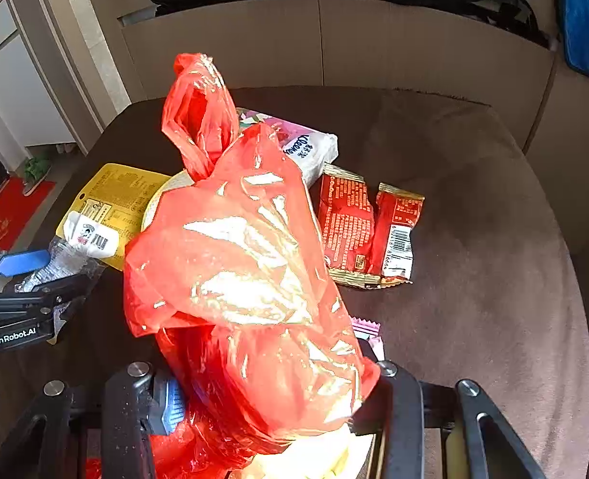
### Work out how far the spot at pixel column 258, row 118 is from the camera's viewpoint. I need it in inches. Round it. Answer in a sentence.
That's 10 inches.

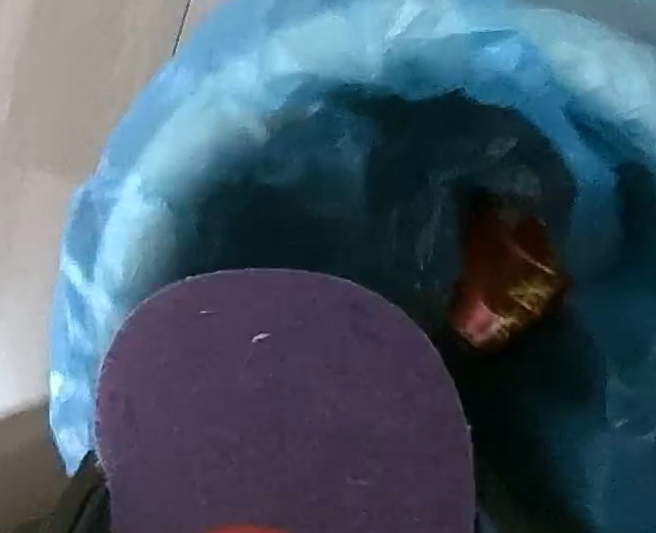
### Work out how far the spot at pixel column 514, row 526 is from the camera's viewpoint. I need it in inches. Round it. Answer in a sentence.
That's 4 inches.

